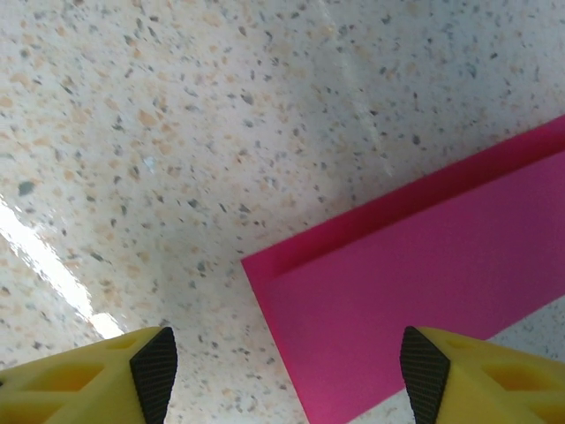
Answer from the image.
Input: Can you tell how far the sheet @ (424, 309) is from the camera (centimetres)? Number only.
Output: 15.4
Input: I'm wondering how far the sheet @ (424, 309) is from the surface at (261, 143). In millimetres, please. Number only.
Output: 103
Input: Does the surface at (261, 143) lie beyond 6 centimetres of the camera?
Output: Yes
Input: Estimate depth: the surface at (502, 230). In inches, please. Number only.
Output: 6.2
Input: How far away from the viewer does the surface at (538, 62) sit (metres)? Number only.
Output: 0.149
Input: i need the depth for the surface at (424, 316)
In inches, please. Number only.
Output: 6.1
